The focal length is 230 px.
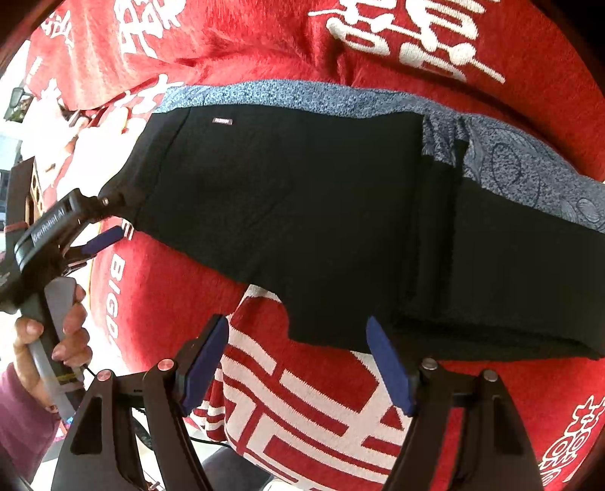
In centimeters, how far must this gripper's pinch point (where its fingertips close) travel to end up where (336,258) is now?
4.9

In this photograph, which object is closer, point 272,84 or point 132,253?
point 272,84

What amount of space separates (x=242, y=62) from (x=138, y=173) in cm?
20.5

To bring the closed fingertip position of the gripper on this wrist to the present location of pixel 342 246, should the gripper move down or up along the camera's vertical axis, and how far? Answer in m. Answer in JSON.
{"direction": "up", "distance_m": 0.044}

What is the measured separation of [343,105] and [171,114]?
19.6 centimetres

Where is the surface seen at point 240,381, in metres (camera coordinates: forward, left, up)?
(0.189, 0.053, -0.115)

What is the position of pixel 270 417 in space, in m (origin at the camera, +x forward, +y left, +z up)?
(0.170, 0.023, -0.142)

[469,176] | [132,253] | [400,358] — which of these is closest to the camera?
[400,358]

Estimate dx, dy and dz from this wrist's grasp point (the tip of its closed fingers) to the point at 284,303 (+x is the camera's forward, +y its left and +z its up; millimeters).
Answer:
(32, 10, 4)

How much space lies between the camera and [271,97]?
17.6 centimetres

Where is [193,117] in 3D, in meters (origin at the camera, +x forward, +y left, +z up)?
(0.195, 0.109, 0.147)

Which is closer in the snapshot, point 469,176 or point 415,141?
point 469,176

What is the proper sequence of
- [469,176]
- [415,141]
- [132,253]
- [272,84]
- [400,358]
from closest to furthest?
[400,358] < [469,176] < [415,141] < [272,84] < [132,253]

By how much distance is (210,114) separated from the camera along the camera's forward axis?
19.1 cm

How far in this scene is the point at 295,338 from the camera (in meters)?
0.16

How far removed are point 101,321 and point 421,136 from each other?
0.46 m

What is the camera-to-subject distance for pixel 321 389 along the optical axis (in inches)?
6.12

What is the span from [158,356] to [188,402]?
0.690 feet

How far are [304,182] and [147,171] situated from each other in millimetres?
174

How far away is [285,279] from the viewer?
0.532ft

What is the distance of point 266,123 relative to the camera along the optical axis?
18.1 cm

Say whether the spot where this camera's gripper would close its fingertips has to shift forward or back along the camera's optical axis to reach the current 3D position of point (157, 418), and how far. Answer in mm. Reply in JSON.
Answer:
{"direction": "back", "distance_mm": 84}

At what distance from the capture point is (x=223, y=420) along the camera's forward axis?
0.697ft

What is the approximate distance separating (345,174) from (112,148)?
1.303ft

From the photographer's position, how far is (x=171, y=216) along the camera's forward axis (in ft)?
0.63

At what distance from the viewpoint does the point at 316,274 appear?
0.511 ft

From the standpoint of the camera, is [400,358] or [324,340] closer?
[400,358]
